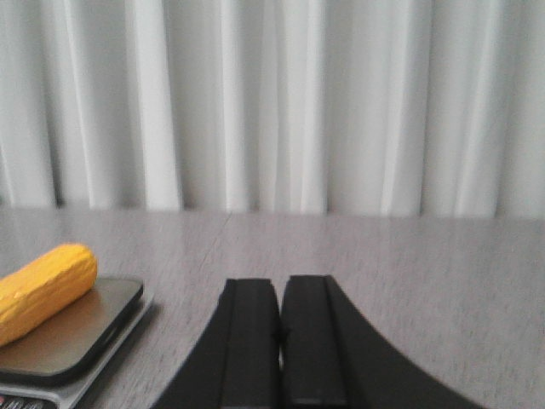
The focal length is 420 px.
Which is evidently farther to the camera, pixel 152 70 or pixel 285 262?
pixel 152 70

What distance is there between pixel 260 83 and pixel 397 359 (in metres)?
0.69

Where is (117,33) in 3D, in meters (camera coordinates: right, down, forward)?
(-0.250, -0.265, 0.696)

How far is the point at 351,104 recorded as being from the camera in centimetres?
72.0

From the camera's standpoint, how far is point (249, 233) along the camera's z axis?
2.128ft

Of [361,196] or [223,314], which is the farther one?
[361,196]

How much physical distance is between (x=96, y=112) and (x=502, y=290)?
66.2cm

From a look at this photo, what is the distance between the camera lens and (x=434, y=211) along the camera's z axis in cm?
75.4

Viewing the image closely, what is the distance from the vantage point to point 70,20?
2.266ft

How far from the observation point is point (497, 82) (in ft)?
2.16

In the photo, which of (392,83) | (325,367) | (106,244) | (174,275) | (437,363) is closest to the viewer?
(325,367)

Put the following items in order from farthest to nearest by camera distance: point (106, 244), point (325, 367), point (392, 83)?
point (392, 83), point (106, 244), point (325, 367)

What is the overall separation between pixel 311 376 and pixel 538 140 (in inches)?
30.35

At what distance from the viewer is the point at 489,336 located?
1.312 ft

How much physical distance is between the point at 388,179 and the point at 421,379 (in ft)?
2.26

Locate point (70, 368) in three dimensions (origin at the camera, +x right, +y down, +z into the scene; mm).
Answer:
(-146, 127, 310)

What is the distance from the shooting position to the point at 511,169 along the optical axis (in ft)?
2.38

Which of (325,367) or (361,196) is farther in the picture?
(361,196)

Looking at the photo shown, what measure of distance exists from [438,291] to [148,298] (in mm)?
320

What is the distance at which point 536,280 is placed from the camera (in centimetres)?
50.7

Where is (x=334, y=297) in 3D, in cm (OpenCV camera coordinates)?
(1.5, 2.3, 9.6)

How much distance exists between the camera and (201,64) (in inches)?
28.24

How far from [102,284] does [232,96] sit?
16.03 inches
